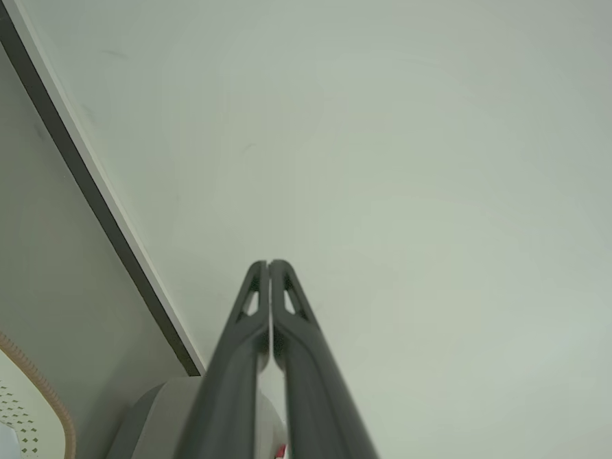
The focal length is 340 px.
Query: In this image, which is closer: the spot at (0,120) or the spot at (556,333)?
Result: the spot at (0,120)
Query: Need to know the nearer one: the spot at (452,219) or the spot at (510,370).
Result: the spot at (452,219)
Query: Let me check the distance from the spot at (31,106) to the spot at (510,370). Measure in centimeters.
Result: approx. 128.0 cm
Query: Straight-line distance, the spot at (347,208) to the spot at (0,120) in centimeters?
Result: approx. 64.8 cm
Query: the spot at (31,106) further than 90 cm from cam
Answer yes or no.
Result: no
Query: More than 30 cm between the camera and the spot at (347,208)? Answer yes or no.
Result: yes
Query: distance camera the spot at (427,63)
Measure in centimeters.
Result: approx. 56.6 cm
